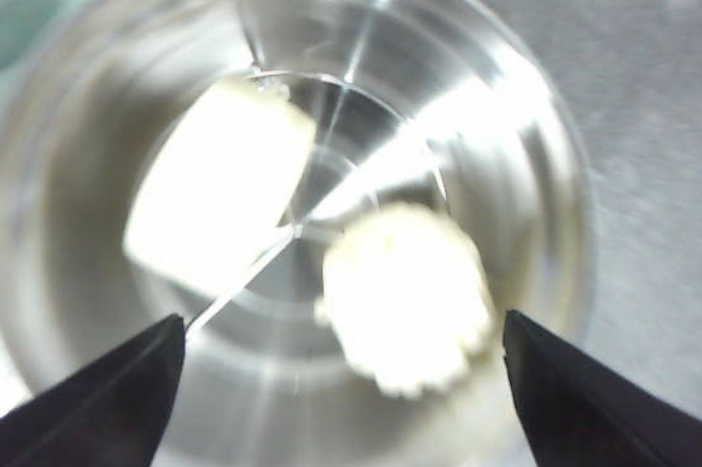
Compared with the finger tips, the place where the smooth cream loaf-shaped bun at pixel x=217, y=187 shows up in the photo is higher.
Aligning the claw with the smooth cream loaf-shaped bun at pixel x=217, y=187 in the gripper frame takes 35 mm to the left and 19 mm up.
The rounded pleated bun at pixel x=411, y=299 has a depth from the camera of 166 mm.
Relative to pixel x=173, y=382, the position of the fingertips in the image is higher.
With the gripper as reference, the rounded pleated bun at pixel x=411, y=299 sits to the right.
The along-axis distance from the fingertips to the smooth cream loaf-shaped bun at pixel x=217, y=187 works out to 39 mm.
